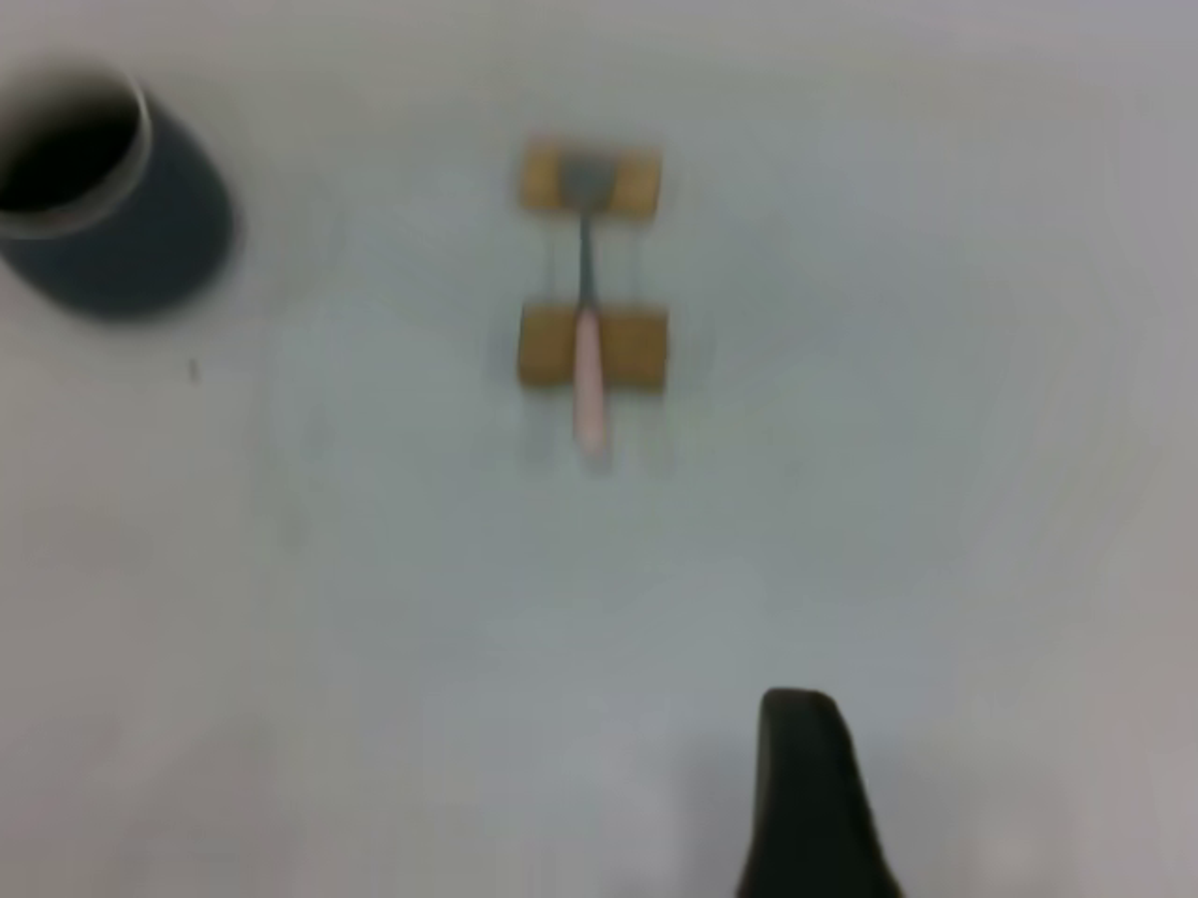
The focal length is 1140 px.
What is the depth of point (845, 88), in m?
0.552
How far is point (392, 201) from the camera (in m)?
0.530
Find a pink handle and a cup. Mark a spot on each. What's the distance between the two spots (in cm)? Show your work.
Pink handle: pixel (588, 363), depth ≈ 46.4 cm
Cup: pixel (118, 216), depth ≈ 44.3 cm
Gap across the image ≈ 18.9 cm
Depth gap = 46.4 - 44.3 = 2.1 cm
Distance = sqrt(gap across the image^2 + depth gap^2) = sqrt(18.9^2 + 2.1^2) = 19.0 cm
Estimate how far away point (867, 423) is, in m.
0.490
